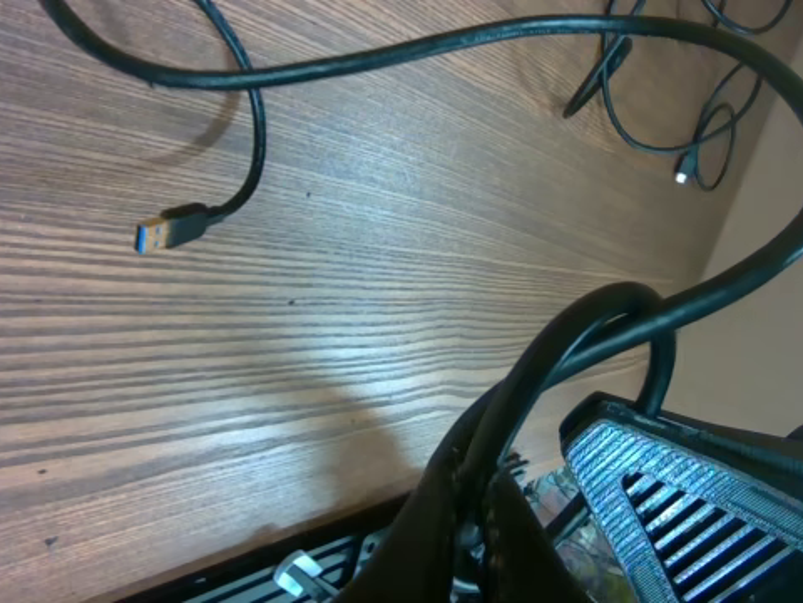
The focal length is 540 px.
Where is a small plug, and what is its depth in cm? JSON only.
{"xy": [178, 226], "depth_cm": 26.1}
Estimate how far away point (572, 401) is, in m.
0.684
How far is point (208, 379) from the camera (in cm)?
30.6
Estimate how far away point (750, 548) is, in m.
0.123
